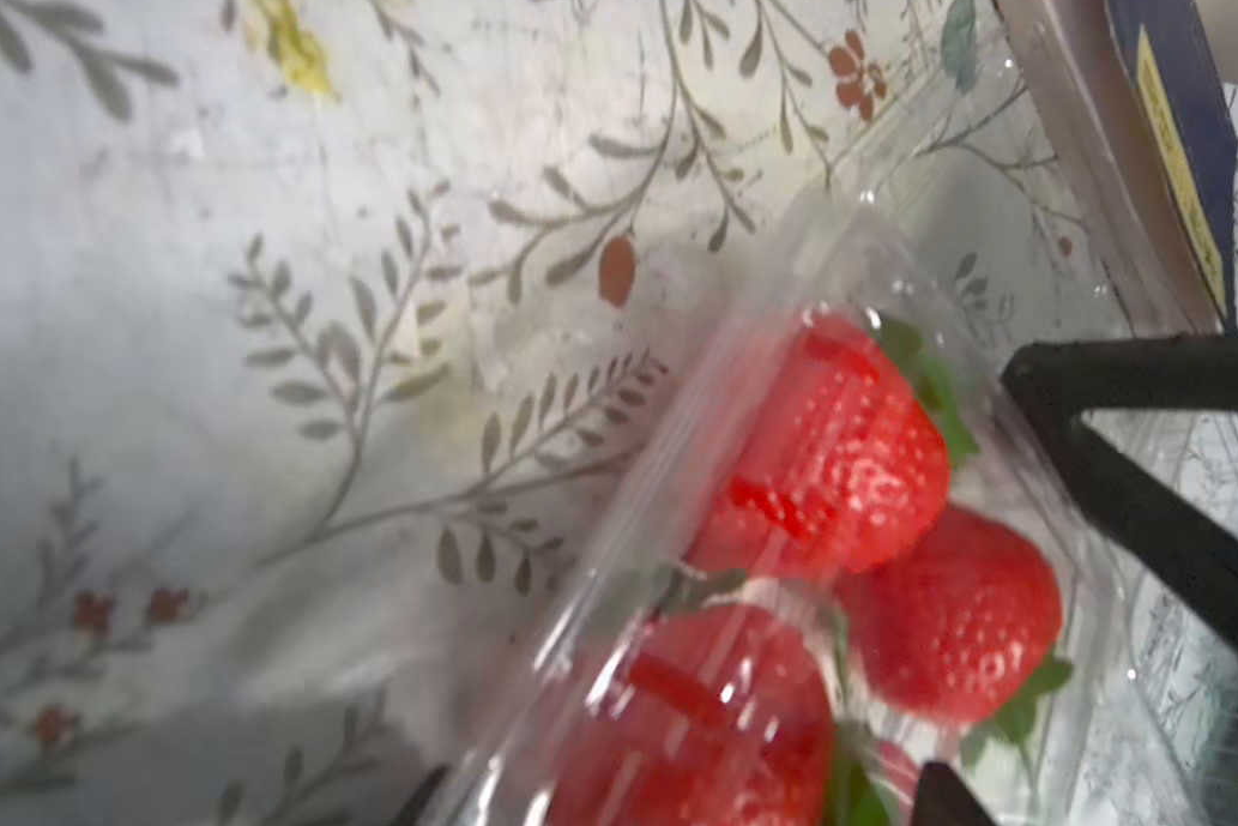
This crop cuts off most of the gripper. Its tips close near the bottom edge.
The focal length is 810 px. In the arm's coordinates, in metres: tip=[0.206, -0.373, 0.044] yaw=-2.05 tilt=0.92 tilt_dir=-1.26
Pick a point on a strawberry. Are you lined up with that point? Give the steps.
Strawberry: at (835, 484)
Where the gripper would land if it went straight down: (687, 804)
Offset right in the image ~ 0.027 m
Offset up in the image ~ 0.034 m
Image right, in the arm's axes = (cos(yaw), sin(yaw)) = (cos(-2.05), sin(-2.05)) = (-0.461, -0.887)
Image up, in the arm's axes = (-sin(yaw), cos(yaw)) = (0.887, -0.461)
Move = offset right * image right + offset up * image up = 0.027 * (-0.461, -0.887) + 0.034 * (0.887, -0.461) = (0.018, -0.040) m
Goal = tip + move = (0.206, -0.373) + (0.018, -0.040) = (0.224, -0.413) m
Distance to move = sqrt(0.018**2 + (-0.040)**2) = 0.044 m
Lined up (within 0.02 m)? 0.044 >= 0.02, so no
